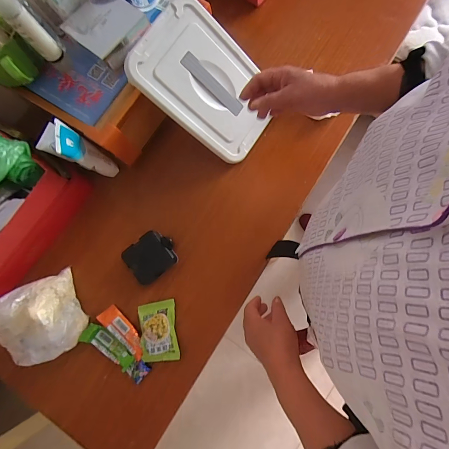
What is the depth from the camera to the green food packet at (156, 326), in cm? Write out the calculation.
Edge pixels: (156, 301), (163, 362)
Actual size across the view ≈ 10.3 cm
Size in the image = √((163 − 156)² + (362 − 301)²) = 61 px
Focal length ≈ 300 px
Depth = focal length × actual size / size in the image = 300 × 10.3 / 61 = 50.7 cm
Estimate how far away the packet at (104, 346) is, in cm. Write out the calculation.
Edge pixels: (84, 330), (133, 363)
Actual size across the view ≈ 10.2 cm
Size in the image = √((133 − 84)² + (363 − 330)²) = 59 px
Depth = focal length × actual size / size in the image = 300 × 10.2 / 59 = 51.9 cm
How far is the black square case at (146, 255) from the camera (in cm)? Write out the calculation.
Edge pixels: (131, 272), (171, 239)
Actual size across the view ≈ 9.2 cm
Size in the image = √((171 − 131)² + (272 − 239)²) = 52 px
Depth = focal length × actual size / size in the image = 300 × 9.2 / 52 = 53.1 cm
